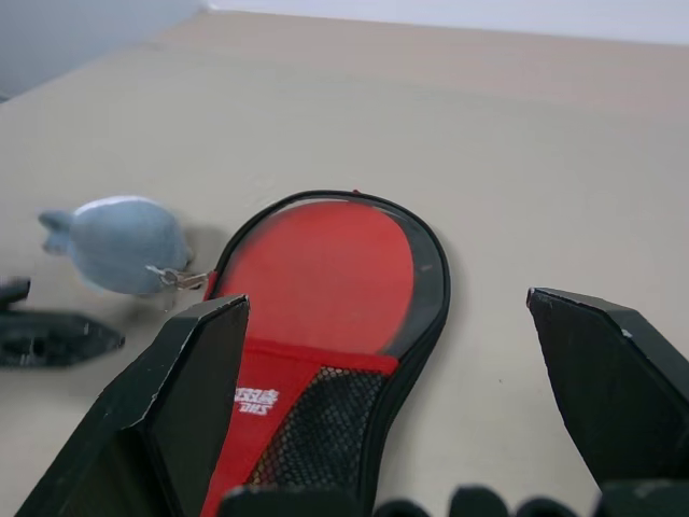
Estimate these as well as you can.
| width of the small grey-blue charm | 6.7 centimetres |
